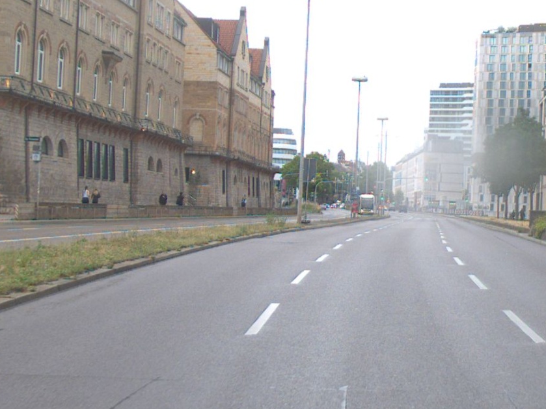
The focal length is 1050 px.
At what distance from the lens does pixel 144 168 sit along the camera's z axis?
79361mm

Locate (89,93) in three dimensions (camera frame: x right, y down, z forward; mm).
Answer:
(-11659, -6820, 68833)

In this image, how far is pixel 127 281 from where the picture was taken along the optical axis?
55.4ft

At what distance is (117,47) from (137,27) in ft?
15.5

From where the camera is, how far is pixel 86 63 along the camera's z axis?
68.2m

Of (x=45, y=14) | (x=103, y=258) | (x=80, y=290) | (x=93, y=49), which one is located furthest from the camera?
(x=93, y=49)

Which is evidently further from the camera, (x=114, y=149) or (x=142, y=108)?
(x=142, y=108)

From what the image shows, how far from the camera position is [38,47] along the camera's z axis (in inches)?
2369

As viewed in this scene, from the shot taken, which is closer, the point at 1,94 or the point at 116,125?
the point at 1,94

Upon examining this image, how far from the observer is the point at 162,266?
2020 centimetres

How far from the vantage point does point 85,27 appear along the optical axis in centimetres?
6820

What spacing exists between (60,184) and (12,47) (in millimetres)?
9630

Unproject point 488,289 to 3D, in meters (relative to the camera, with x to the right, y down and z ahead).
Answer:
(3.36, 1.27, 16.24)

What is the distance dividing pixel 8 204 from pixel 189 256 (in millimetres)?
34175

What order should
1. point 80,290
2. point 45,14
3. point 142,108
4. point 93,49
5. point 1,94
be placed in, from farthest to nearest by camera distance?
point 142,108, point 93,49, point 45,14, point 1,94, point 80,290

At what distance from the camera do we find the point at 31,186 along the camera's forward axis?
193ft

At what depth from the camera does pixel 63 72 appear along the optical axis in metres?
65.1

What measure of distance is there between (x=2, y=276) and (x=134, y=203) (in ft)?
209

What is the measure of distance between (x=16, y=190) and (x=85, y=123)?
1114cm

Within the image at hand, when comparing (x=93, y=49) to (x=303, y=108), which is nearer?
(x=303, y=108)

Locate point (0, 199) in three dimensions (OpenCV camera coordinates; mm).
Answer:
(-13732, -232, 55316)

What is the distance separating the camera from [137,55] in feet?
259

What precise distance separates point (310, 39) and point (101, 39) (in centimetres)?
2040
